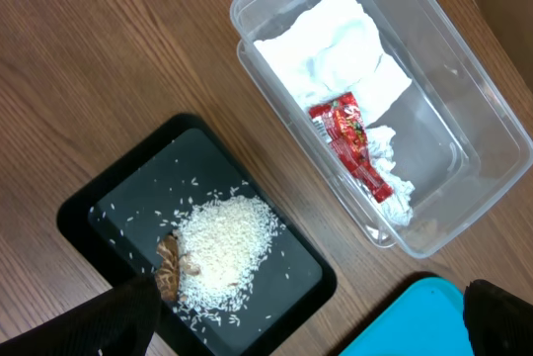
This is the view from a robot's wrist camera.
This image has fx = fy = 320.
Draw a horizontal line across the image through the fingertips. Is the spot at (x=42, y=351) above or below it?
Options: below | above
below

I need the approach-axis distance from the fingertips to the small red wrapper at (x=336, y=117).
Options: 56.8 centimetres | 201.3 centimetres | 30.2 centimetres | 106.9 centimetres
30.2 centimetres

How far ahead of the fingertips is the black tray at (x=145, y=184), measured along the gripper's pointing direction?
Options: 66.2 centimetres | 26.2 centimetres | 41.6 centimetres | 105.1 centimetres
26.2 centimetres

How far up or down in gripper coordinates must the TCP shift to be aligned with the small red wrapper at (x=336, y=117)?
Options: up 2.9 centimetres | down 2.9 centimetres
down 2.9 centimetres

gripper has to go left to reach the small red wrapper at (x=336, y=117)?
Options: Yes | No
No

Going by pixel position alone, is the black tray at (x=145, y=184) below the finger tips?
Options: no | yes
no

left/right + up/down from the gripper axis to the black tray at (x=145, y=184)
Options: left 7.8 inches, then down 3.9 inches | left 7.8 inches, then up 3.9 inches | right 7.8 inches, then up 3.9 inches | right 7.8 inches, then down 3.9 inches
left 7.8 inches, then down 3.9 inches

